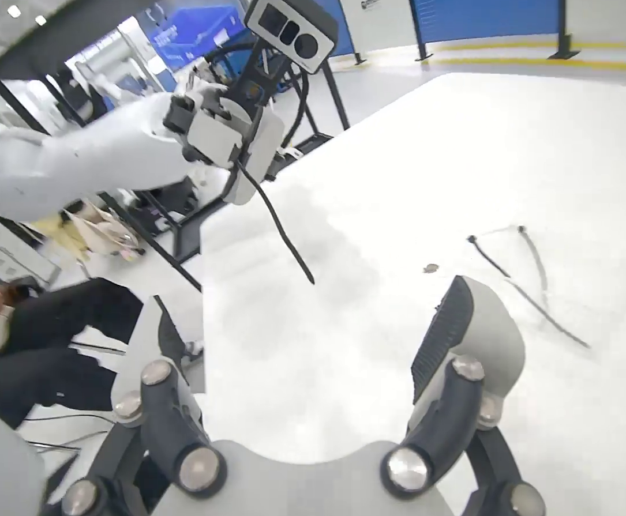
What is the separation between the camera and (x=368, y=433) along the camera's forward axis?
179 mm

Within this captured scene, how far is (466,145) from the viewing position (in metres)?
0.353

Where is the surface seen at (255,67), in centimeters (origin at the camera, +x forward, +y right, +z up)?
(23.6, -4.9, 16.0)

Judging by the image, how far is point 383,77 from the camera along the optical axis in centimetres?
218.4

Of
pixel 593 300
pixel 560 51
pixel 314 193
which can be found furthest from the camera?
pixel 560 51

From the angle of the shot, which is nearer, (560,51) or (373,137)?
(373,137)

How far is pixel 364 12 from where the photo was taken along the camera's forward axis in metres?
2.079

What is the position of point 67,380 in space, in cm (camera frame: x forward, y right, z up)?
(58.6, -52.9, -26.5)

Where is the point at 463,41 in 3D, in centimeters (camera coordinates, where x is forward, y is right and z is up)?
(172.2, 95.3, 137.7)

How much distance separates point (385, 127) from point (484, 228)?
304 millimetres

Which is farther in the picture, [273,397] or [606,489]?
[273,397]

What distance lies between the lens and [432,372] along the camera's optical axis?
0.264ft

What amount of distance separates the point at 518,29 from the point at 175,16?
2.389 metres

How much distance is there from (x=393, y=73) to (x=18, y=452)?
2669 mm

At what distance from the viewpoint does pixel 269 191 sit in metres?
0.501

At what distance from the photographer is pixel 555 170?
0.867 ft

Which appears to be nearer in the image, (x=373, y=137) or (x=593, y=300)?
(x=593, y=300)

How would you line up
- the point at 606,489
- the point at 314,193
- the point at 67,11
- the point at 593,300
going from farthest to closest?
1. the point at 67,11
2. the point at 314,193
3. the point at 593,300
4. the point at 606,489

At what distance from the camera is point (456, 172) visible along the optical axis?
1.073 ft

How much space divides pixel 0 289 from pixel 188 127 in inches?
35.98

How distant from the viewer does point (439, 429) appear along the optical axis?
6.2cm

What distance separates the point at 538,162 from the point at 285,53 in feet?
0.889

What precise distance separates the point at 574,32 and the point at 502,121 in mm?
1651
